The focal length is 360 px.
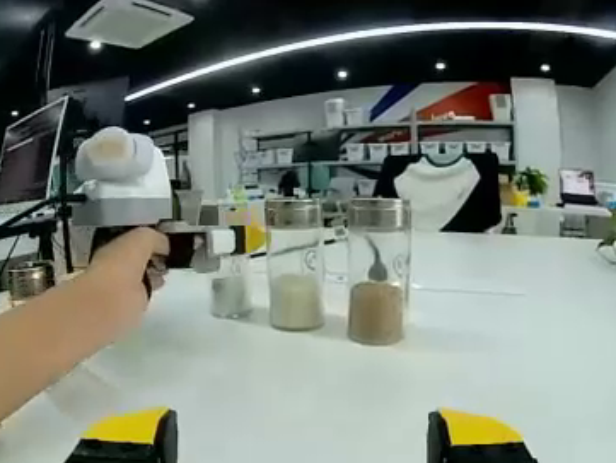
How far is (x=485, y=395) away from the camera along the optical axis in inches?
7.96

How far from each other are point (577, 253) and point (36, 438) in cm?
91.5

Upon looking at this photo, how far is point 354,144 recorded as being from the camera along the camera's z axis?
543.8 centimetres

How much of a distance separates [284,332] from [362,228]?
128 millimetres

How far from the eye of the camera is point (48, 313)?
16.3 cm

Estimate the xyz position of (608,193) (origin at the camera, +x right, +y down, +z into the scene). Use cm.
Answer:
(273.2, -39.1, 242.3)

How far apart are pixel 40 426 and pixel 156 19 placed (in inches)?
136.16

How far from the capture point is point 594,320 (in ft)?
0.958

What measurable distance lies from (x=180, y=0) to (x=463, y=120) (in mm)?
3828

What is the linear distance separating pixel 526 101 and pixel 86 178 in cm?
536.6

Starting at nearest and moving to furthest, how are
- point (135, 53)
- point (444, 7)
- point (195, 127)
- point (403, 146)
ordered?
point (444, 7) → point (135, 53) → point (403, 146) → point (195, 127)

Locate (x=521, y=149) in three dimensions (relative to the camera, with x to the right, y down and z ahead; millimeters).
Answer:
(2887, -1148, 4193)

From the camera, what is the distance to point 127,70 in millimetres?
4303

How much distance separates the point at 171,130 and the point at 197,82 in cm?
91.1

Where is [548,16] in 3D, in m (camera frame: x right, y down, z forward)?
(2.682, -2.453, 2.816)

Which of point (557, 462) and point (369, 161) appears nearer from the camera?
point (557, 462)

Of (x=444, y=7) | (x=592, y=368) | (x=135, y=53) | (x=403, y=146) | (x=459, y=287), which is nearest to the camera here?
(x=592, y=368)

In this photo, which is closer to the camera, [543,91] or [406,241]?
[406,241]

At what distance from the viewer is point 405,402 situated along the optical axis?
0.207 metres

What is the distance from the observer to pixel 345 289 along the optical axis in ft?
1.534

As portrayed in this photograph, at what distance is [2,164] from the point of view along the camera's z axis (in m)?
0.693

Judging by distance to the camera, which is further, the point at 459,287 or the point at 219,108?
the point at 219,108

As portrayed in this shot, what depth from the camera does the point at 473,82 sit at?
4.675m
